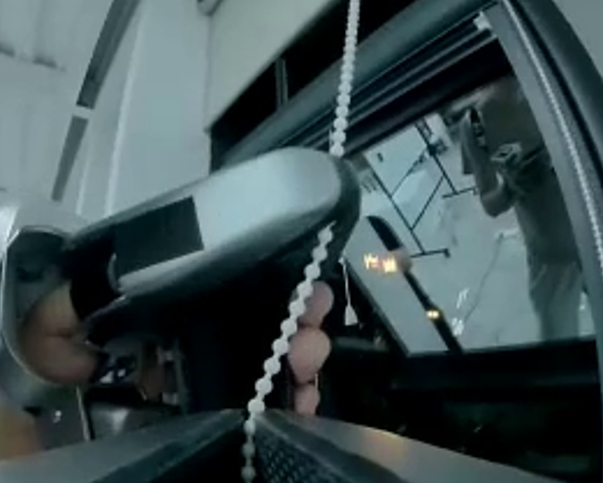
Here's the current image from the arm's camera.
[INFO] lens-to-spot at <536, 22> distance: 330 millimetres.
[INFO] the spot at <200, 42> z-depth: 996 millimetres.
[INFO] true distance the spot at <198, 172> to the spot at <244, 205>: 815 millimetres.
